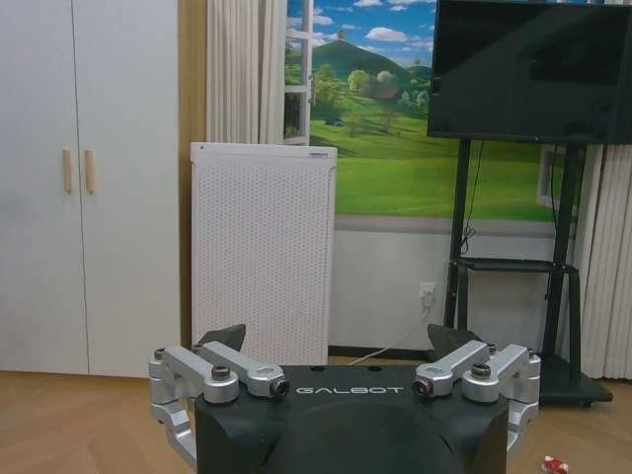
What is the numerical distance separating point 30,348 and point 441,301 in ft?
6.339

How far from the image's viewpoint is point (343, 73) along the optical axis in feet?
6.252

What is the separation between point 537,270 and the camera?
5.662ft

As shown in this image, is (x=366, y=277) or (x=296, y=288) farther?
(x=366, y=277)

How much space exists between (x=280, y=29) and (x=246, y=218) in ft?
3.080

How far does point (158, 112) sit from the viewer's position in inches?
58.11

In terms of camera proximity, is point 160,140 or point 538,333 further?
point 538,333

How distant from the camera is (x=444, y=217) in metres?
1.989

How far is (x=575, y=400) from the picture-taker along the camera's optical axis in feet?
5.360

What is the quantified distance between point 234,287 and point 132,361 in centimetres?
56.4

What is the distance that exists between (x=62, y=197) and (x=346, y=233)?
49.95 inches

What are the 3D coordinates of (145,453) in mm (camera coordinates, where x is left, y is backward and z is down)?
(585, -1308, 718)

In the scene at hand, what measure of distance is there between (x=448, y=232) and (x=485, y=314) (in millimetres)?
487

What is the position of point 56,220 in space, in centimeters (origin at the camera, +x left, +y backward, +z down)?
(105.1, -155.1, -8.8)

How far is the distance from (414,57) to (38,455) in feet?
7.259

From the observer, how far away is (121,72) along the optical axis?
1.460 m

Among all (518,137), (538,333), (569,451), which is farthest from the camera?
(538,333)

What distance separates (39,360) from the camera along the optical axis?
5.409 feet

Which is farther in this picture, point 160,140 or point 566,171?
point 566,171

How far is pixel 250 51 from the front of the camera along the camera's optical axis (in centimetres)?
176.0

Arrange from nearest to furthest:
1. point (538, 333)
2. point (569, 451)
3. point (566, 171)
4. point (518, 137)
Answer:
point (569, 451) < point (518, 137) < point (566, 171) < point (538, 333)

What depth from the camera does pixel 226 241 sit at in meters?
1.517

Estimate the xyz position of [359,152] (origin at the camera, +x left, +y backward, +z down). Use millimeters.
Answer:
(-212, -1958, -453)
